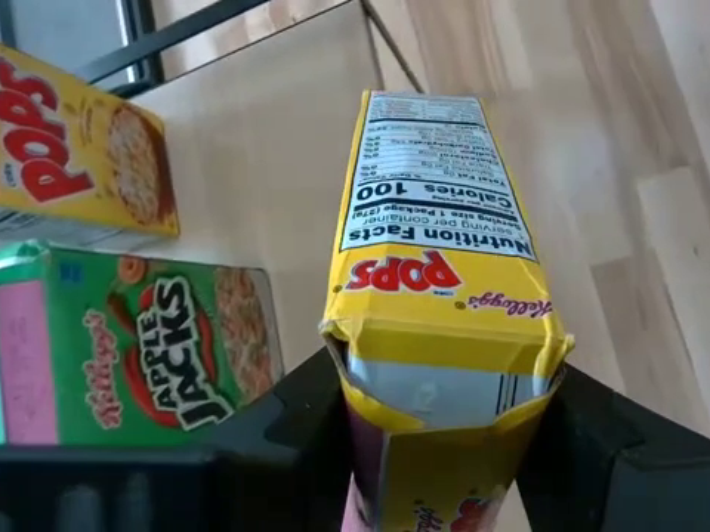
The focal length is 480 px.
In this photo, of the spot at pixel (633,364) and the spot at pixel (343,262), the one closer to the camera is the spot at pixel (343,262).
The picture puts the spot at pixel (601,198) at a depth of 0.324 m.
The spot at pixel (638,278) has a depth from the camera of 0.311 m.
The distance from the camera to the spot at pixel (573,410) comes out to 0.067 m.
